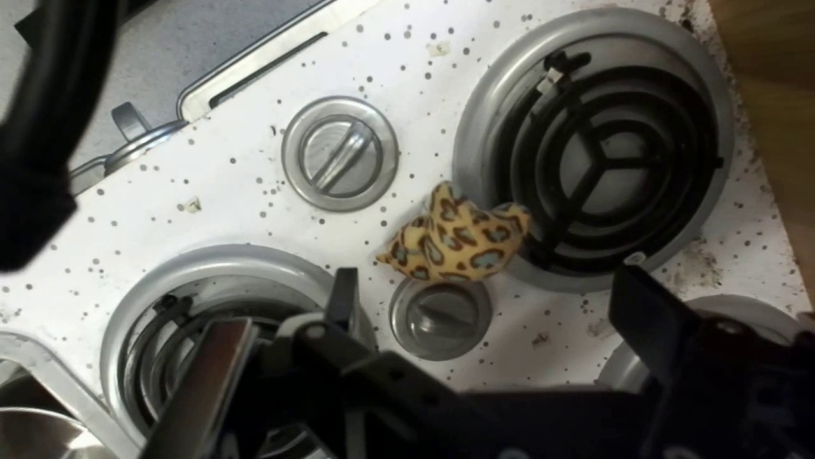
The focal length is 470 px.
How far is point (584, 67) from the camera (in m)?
0.202
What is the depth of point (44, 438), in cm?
25.6
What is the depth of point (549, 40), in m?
0.200
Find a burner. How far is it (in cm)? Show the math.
Pixel: (595, 139)
Endpoints: (533, 30), (664, 262)
Size in pixels = √((664 - 533)² + (262 - 30)²) = 266 px
Physical size ≈ 12.8 cm
Distance = focal length · physical size / size in pixels = 470 · 12.8 / 266 = 22.6 cm
